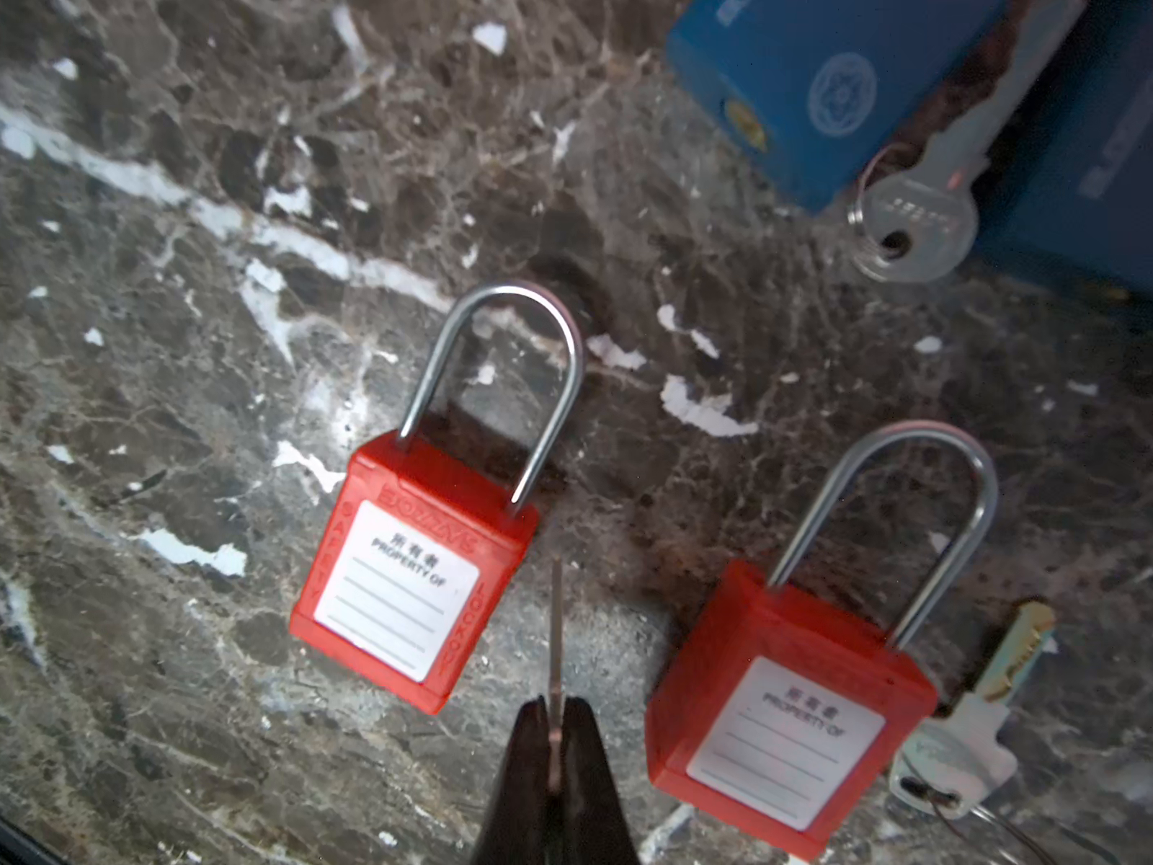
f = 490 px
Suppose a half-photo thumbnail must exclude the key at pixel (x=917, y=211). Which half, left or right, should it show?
left
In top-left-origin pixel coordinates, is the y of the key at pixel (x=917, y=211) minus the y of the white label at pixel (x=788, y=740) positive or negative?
negative
